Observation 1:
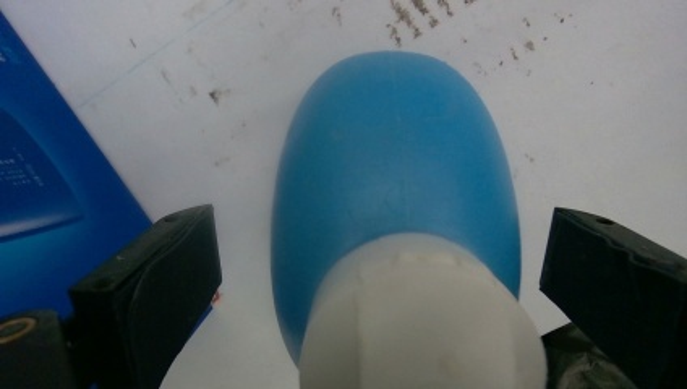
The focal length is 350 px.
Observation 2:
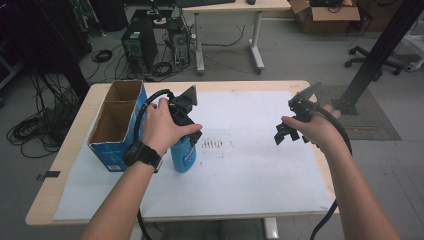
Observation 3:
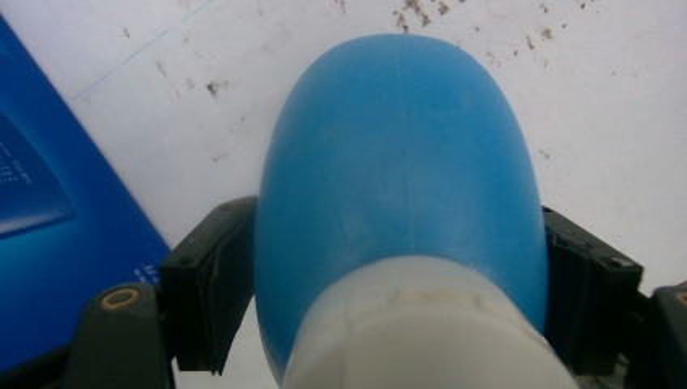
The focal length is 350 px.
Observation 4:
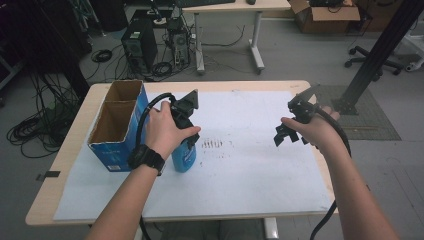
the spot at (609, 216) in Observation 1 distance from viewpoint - 231 mm
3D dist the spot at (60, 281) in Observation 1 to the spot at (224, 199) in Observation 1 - 96 mm
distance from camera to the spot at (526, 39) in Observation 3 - 197 mm
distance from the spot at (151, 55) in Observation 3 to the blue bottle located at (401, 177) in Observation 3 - 201 mm
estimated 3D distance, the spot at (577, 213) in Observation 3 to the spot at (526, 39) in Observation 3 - 110 mm
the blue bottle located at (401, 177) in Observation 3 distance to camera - 70 mm
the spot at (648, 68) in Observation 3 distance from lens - 198 mm
